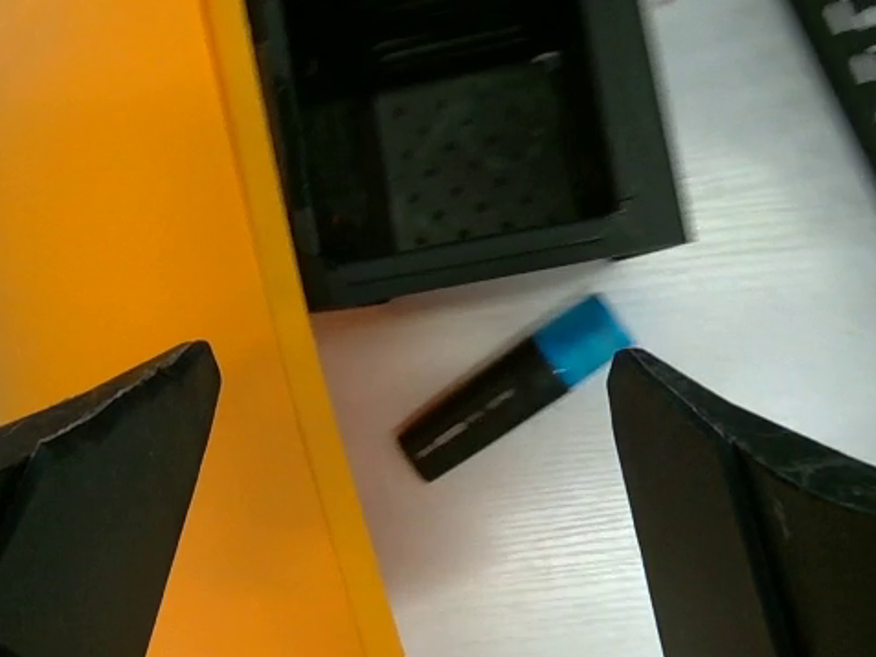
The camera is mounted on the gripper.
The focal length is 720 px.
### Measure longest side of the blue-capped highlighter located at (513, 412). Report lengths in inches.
Roughly 4.0 inches

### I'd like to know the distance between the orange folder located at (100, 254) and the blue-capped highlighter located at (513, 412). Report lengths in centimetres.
Roughly 16.3 centimetres

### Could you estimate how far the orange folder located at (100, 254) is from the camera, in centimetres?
Roughly 22.8 centimetres

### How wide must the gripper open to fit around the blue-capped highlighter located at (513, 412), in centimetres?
Roughly 2.6 centimetres

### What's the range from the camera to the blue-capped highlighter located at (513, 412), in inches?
Roughly 11.4 inches

